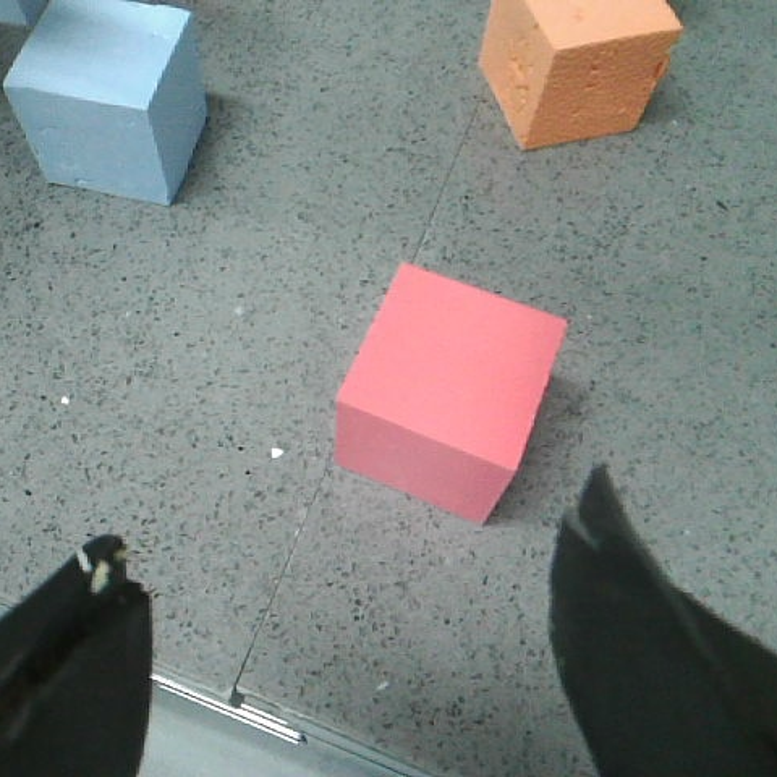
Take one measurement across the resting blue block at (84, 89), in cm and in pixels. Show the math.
Actual size ≈ 8.9 cm
Endpoints: (9, 74), (204, 113)
Apparent size = sqrt((204 - 9)^2 + (113 - 74)^2) = 199 px
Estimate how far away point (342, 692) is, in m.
0.273
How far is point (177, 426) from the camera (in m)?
0.318
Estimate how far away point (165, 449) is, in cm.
31.4
